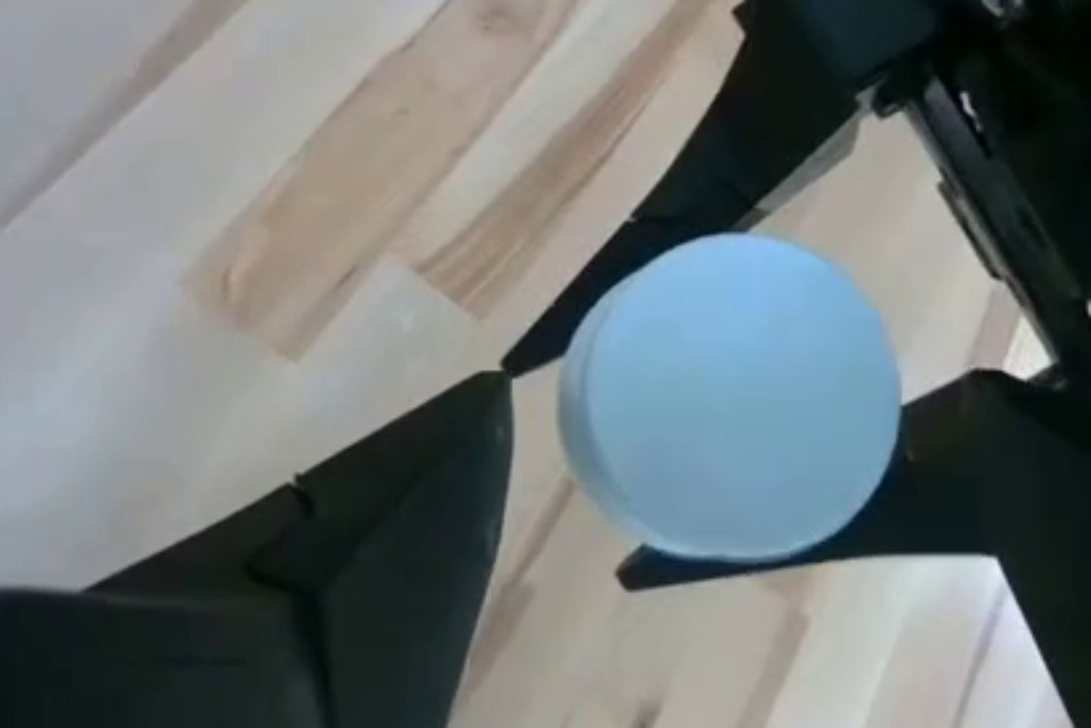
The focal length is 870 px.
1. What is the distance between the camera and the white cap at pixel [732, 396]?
The white cap at pixel [732, 396] has a depth from the camera of 3.8 in.
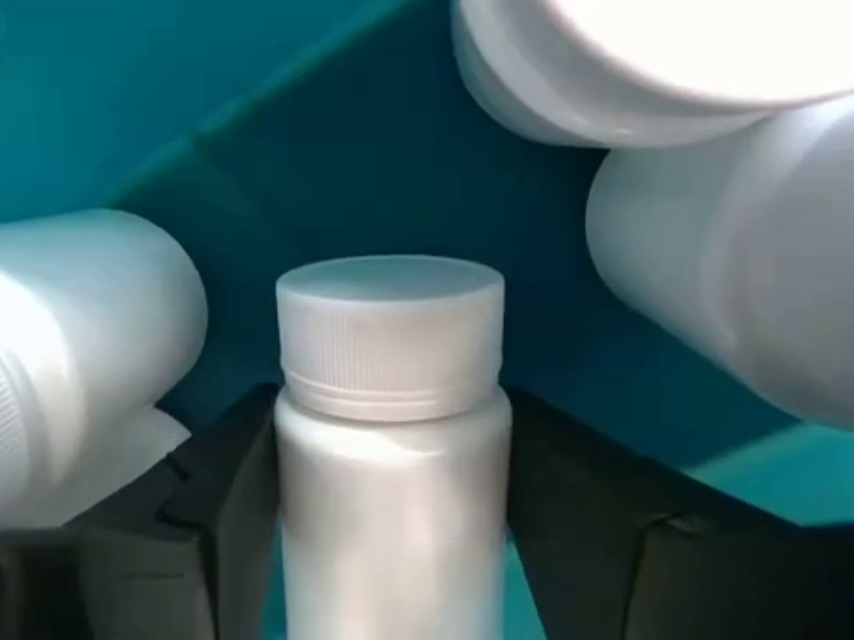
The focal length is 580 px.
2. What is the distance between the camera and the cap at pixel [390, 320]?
The cap at pixel [390, 320] has a depth from the camera of 3.0 in.
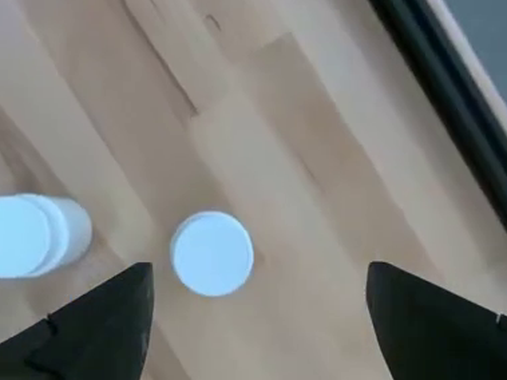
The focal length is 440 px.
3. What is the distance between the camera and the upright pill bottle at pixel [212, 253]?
The upright pill bottle at pixel [212, 253] has a depth from the camera of 7.5 in.
